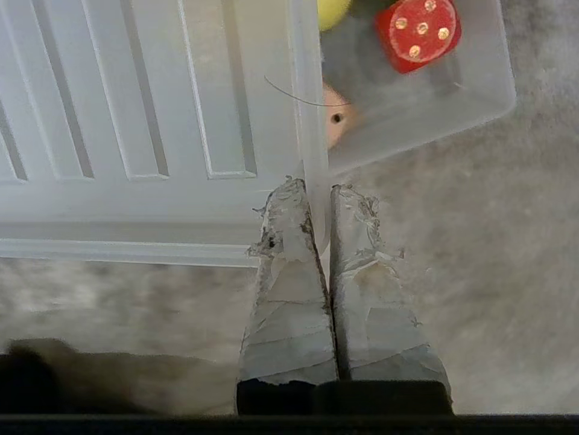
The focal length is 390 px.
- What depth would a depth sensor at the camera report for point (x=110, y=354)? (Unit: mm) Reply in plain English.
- 508 millimetres from the camera.
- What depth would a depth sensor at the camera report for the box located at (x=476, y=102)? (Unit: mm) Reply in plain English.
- 301 millimetres from the camera.
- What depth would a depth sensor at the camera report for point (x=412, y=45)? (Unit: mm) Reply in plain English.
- 291 millimetres from the camera.
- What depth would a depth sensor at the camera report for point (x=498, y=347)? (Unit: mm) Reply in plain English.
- 468 millimetres from the camera.
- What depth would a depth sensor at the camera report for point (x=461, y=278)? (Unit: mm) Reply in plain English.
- 431 millimetres from the camera.
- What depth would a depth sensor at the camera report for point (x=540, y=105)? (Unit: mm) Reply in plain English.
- 353 millimetres from the camera.
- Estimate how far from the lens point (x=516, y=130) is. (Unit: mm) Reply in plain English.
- The camera is 364 millimetres from point (x=516, y=130).
